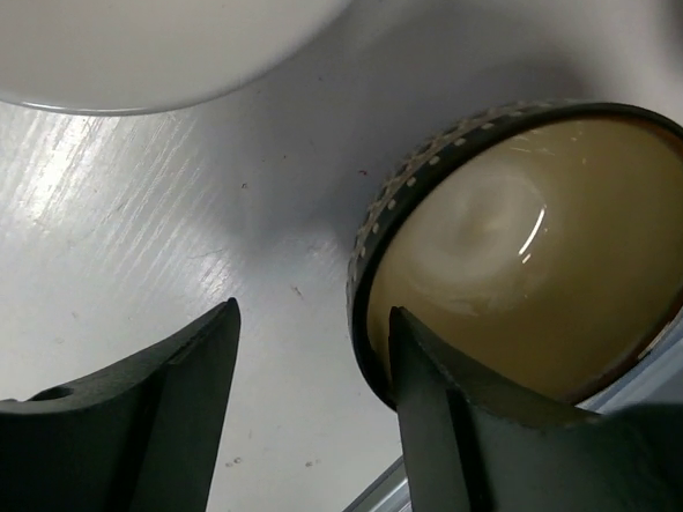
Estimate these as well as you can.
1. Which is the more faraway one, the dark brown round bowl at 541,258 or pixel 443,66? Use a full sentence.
Out of the dark brown round bowl at 541,258 and pixel 443,66, the one further from the camera is the dark brown round bowl at 541,258.
